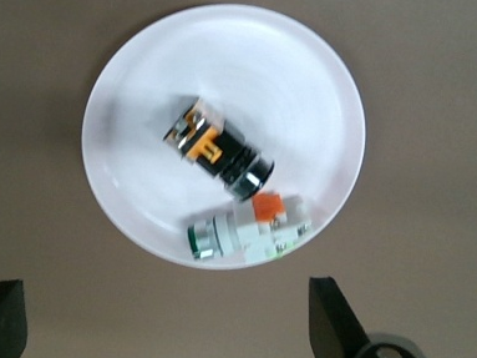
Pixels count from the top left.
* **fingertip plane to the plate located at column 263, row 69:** 15.7 centimeters.
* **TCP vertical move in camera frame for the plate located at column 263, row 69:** Up.
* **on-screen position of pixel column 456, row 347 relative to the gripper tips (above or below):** Below.
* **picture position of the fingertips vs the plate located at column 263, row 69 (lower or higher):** Lower.
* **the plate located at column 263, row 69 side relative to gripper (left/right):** Right.
